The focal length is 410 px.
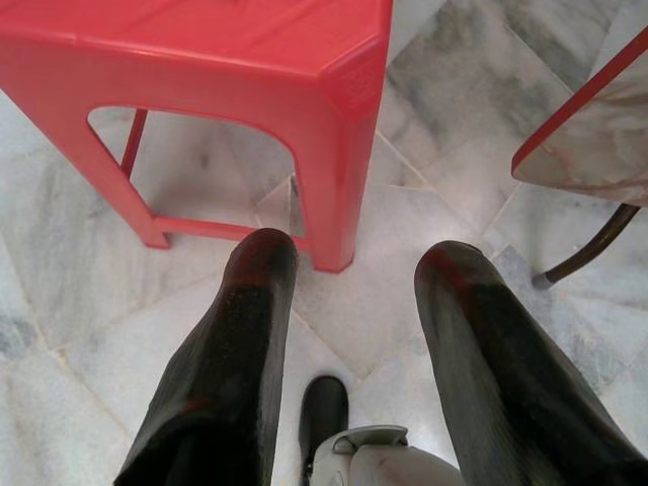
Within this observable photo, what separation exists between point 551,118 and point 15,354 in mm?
773

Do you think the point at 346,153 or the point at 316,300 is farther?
the point at 316,300

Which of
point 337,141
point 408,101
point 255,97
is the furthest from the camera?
point 408,101

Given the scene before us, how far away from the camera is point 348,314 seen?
2.150ft

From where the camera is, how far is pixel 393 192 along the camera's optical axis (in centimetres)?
71.0

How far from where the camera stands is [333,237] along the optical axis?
0.486 meters

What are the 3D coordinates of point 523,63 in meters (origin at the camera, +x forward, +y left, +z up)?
(0.783, -0.372, 0.337)

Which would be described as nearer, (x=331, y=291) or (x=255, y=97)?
(x=255, y=97)

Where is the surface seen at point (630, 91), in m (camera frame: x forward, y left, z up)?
(0.300, -0.219, 0.108)

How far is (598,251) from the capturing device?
577 mm

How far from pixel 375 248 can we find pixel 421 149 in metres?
0.202

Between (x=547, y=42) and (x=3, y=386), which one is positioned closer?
(x=3, y=386)

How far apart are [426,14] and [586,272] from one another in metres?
0.564

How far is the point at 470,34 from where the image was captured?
79.5cm

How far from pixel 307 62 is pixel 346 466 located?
29.8 centimetres

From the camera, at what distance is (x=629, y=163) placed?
0.385m

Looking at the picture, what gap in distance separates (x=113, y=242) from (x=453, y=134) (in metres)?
0.608

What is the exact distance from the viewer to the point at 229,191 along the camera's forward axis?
2.259 ft

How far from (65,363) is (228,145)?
42.5 cm

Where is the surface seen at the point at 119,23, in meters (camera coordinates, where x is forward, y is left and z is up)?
(0.232, 0.118, 0.123)

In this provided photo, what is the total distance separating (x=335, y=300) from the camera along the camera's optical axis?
660mm

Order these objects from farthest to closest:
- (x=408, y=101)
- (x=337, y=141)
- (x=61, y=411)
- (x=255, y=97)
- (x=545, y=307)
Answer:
(x=408, y=101), (x=545, y=307), (x=61, y=411), (x=337, y=141), (x=255, y=97)

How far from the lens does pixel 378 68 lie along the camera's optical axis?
25.5cm
